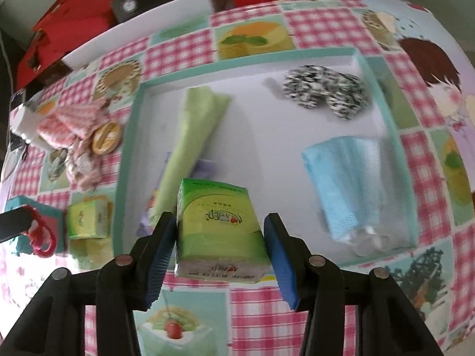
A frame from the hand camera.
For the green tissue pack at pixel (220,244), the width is 4.4 centimeters.
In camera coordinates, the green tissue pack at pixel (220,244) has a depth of 10.1 centimeters.
